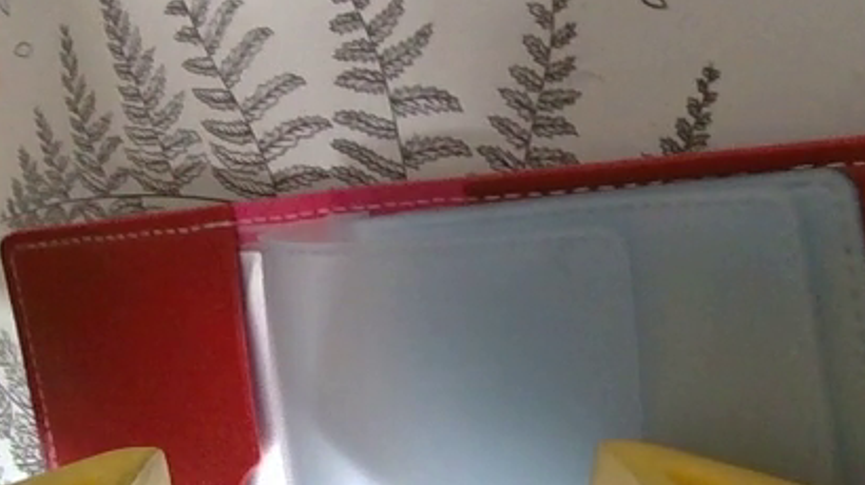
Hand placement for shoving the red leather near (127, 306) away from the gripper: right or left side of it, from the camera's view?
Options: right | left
right
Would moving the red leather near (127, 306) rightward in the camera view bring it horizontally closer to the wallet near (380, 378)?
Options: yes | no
yes
